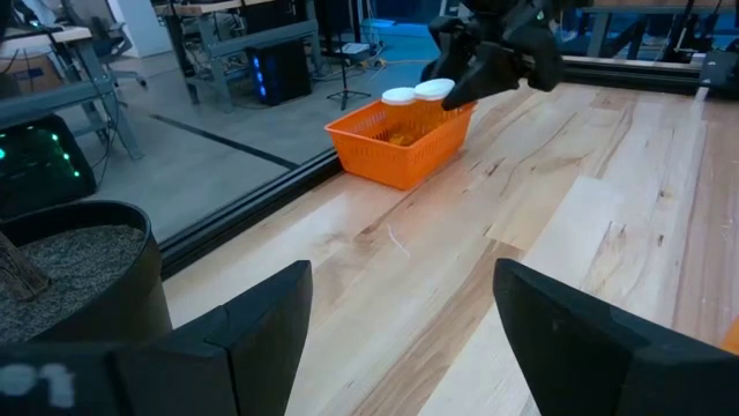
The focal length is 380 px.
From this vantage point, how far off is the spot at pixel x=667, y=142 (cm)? It's roughly 43.4 centimetres from the lens.
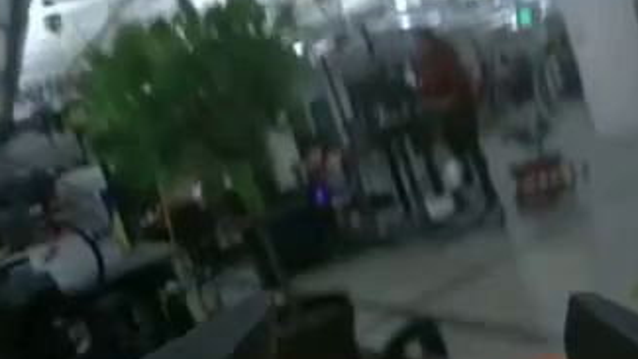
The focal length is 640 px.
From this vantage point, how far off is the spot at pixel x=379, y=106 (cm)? It's roughly 479.6 centimetres from the lens.
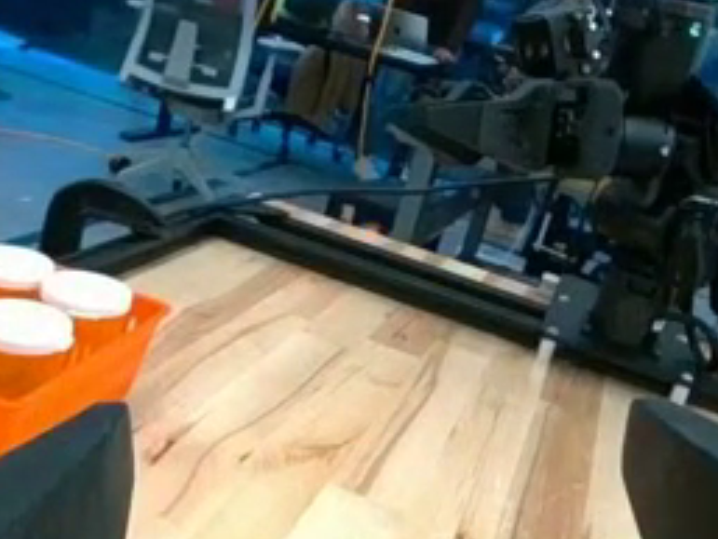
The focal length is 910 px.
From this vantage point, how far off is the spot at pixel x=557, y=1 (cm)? It's roughly 61.5 centimetres from the lens.
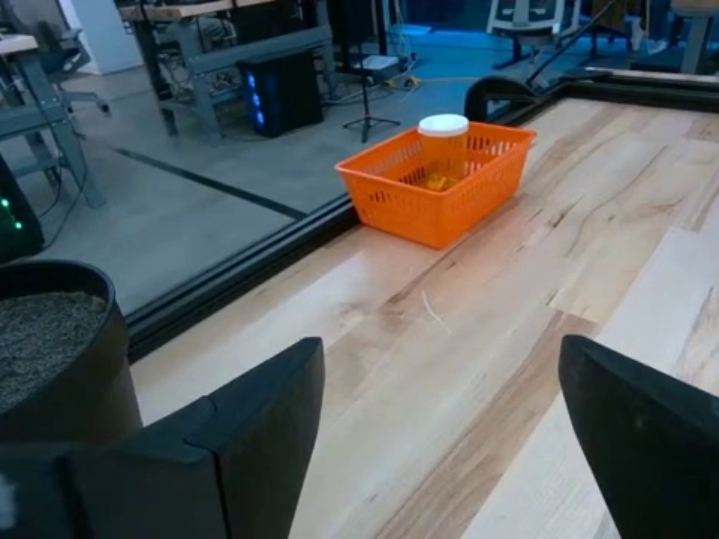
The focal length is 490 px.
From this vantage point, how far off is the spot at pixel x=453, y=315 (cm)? It's roughly 31.7 centimetres from the lens.
